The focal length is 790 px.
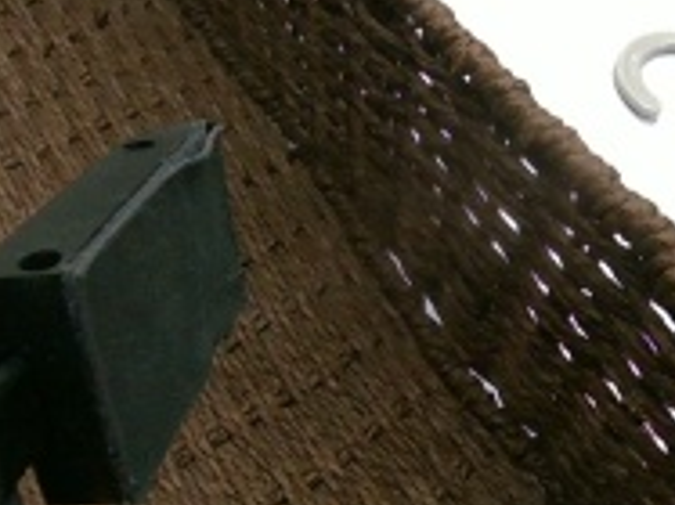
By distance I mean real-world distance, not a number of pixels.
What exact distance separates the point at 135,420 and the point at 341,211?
197 millimetres

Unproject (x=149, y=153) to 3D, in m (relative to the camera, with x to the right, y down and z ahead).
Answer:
(-0.022, -0.012, 0.099)

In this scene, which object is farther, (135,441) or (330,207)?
(330,207)

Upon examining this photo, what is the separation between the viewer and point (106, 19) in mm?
336

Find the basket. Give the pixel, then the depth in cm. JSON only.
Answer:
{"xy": [550, 265], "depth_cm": 17.3}

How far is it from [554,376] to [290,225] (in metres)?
0.12

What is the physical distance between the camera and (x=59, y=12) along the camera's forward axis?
336 millimetres

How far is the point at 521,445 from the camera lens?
0.23 metres

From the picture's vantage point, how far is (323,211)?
11.17 inches

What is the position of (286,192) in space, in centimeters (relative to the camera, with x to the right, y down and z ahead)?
(-1.7, -2.2, 28.9)

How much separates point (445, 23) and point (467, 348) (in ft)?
0.35

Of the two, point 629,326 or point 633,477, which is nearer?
point 629,326

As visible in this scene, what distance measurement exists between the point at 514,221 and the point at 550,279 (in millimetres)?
16

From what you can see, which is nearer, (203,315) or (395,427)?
(203,315)

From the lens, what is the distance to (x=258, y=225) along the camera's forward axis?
0.28m

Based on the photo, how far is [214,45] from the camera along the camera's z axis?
0.32 metres

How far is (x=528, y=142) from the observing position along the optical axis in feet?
0.52

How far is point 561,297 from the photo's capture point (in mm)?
175
